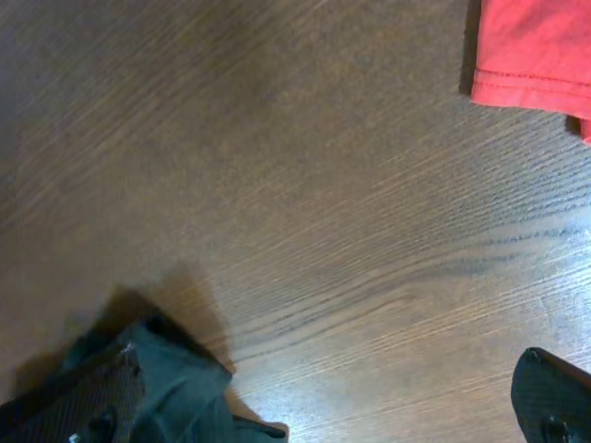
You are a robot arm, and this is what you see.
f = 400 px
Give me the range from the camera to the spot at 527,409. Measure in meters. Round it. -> It's about 0.09 meters away.
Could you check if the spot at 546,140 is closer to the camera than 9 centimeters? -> Nope
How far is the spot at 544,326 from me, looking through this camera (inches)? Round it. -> I'd say 9 inches.
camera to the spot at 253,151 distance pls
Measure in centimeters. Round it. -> It's about 24 centimeters away.
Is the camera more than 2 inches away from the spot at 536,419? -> Yep
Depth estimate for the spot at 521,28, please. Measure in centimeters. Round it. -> I'd estimate 17 centimeters.
